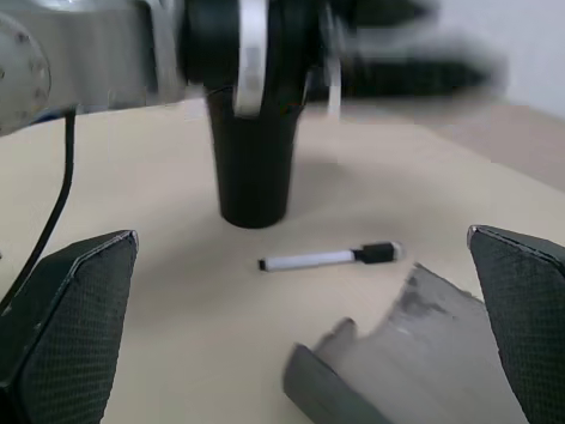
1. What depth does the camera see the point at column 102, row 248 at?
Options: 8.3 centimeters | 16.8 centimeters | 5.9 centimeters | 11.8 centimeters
8.3 centimeters
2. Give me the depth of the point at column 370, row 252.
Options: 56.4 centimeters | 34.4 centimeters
34.4 centimeters
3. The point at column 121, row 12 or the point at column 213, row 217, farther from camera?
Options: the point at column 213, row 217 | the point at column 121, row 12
the point at column 213, row 217
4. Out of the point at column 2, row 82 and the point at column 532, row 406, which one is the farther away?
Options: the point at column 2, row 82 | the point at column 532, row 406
the point at column 2, row 82
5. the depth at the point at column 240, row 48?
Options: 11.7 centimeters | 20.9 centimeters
20.9 centimeters
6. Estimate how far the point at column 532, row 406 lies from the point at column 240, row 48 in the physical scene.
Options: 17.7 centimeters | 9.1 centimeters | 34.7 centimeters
17.7 centimeters
